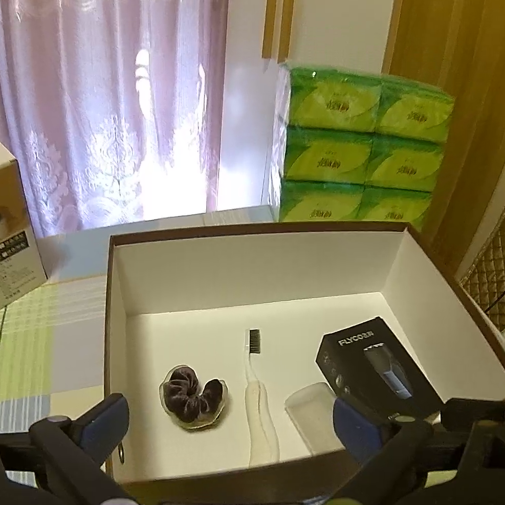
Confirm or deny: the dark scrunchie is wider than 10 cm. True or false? False.
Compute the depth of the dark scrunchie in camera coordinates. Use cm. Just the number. 32.9
